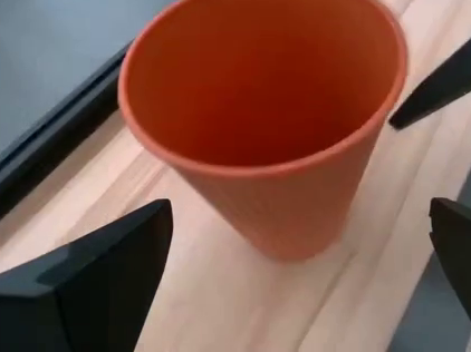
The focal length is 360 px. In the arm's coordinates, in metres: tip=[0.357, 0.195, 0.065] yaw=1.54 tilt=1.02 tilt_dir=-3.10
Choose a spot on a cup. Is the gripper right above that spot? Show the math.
Cup: at (267, 96)
Spot straight below the gripper: (305, 217)
Gap right in the image: about -0.013 m
Gap up in the image: about 0.065 m
Image right, in the arm's axes = (cos(yaw), sin(yaw)) = (cos(1.54), sin(1.54)) = (0.031, 1.000)
Image up, in the arm's axes = (-sin(yaw), cos(yaw)) = (-1.000, 0.031)
Move = gap right * image right + gap up * image up = -0.013 * (0.031, 1.000) + 0.065 * (-1.000, 0.031) = (-0.065, -0.011) m
Goal = tip + move = (0.357, 0.195) + (-0.065, -0.011) = (0.292, 0.184) m
Distance to move = sqrt((-0.065)^2 + (-0.011)^2) = 0.066 m
Lined up (within 0.02 m)? 0.066 >= 0.02, so no
